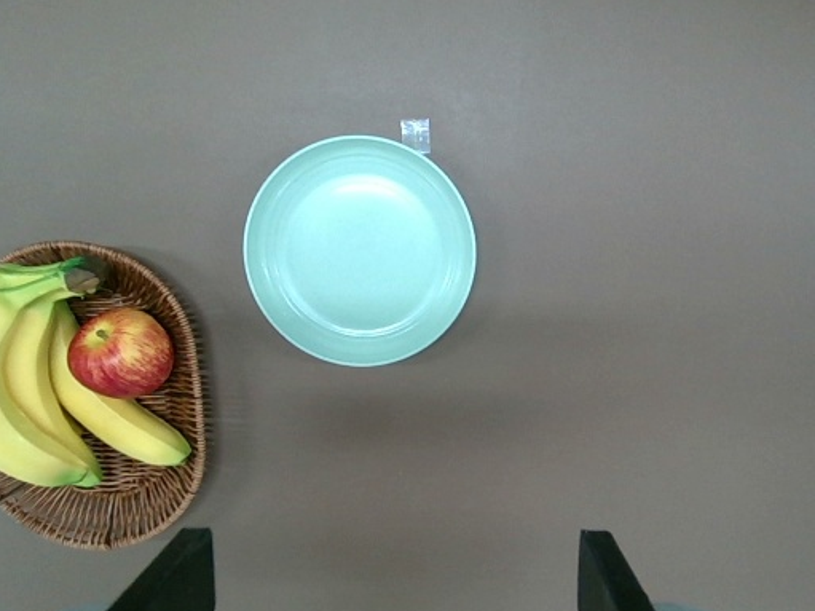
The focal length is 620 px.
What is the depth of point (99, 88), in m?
0.529
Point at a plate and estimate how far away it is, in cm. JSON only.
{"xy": [361, 251], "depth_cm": 54.9}
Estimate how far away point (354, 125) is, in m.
0.538
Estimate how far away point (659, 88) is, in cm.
53.8
